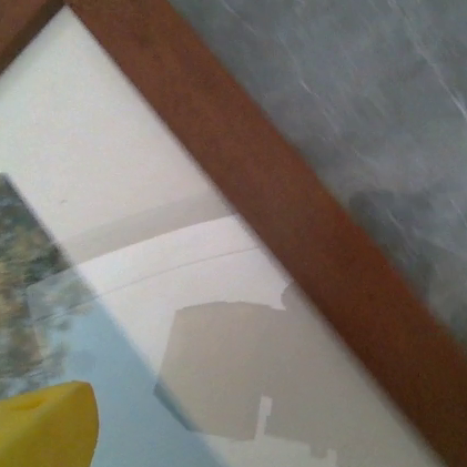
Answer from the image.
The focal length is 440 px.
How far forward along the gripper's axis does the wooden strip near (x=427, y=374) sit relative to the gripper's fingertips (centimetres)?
1.7 cm

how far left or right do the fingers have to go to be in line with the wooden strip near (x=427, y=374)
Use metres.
0.036 m right

